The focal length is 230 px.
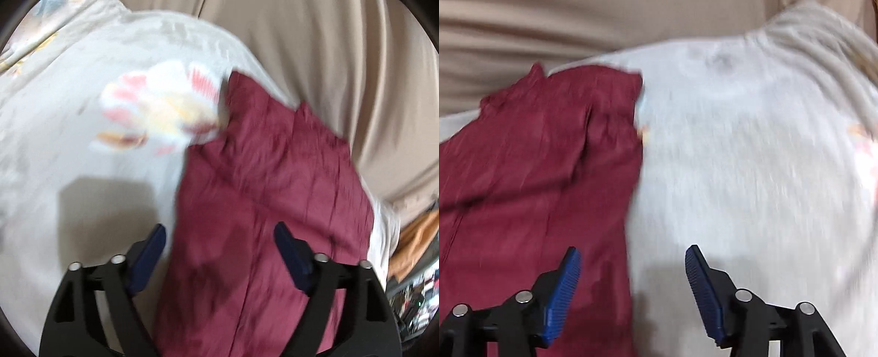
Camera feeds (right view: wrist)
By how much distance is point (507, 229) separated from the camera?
0.727 feet

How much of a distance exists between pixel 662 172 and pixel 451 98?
532 millimetres

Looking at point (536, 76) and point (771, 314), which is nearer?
point (771, 314)

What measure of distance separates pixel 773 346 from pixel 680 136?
0.872 feet

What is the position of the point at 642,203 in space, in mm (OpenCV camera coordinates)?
(-18, 28, 256)

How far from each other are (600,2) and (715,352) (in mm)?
517

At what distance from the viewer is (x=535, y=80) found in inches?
14.83

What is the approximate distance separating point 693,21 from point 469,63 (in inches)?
18.75

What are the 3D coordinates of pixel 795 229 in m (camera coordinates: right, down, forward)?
(0.144, 0.049, 0.204)

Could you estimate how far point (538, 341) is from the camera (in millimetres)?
54

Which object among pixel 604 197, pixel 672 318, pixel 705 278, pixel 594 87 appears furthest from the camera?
pixel 594 87

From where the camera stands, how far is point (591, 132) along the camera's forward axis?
0.295 meters

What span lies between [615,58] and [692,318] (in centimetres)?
47.3

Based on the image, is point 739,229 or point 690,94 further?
point 690,94

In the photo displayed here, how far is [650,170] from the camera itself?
281 mm

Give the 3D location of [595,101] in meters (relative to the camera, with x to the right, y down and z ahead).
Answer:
(-0.091, -0.116, 0.321)

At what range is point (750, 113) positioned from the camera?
0.307 meters

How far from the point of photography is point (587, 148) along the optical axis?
0.932 ft

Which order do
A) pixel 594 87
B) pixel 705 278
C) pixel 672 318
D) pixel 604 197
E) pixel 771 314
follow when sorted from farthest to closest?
pixel 594 87 → pixel 604 197 → pixel 672 318 → pixel 705 278 → pixel 771 314

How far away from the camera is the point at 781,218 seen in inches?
8.46

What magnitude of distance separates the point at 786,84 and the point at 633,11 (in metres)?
0.305

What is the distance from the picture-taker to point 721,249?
0.207m

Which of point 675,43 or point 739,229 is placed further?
point 675,43
